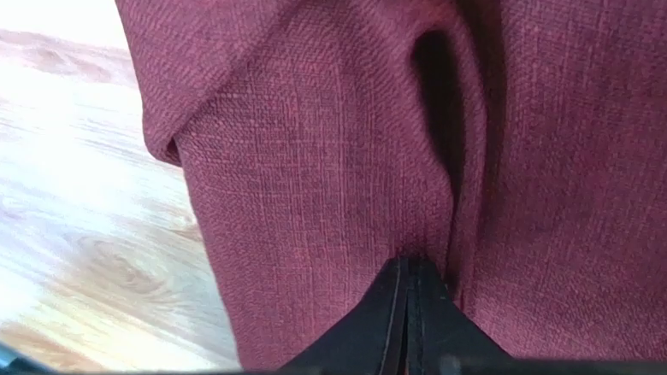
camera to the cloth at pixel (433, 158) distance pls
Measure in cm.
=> 12.1
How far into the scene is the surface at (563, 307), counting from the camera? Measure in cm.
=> 12.9
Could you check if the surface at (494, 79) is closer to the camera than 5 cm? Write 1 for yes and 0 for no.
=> 0
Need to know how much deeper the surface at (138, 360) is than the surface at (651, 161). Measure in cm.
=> 22.8
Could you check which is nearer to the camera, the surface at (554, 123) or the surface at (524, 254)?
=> surface at (554, 123)
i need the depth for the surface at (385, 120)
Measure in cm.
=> 12.4
